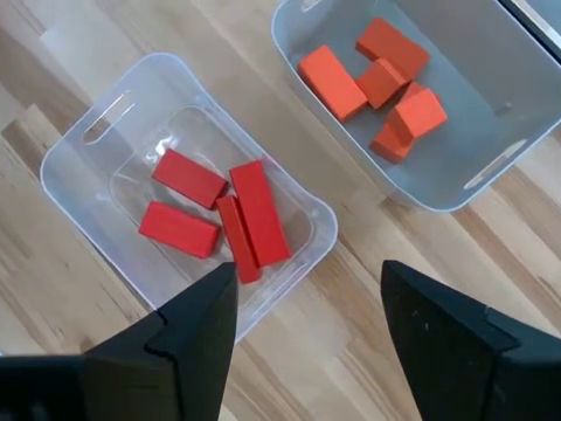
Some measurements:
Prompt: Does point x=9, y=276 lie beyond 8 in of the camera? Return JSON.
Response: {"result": true}

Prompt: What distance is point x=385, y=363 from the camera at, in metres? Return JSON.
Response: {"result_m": 0.333}

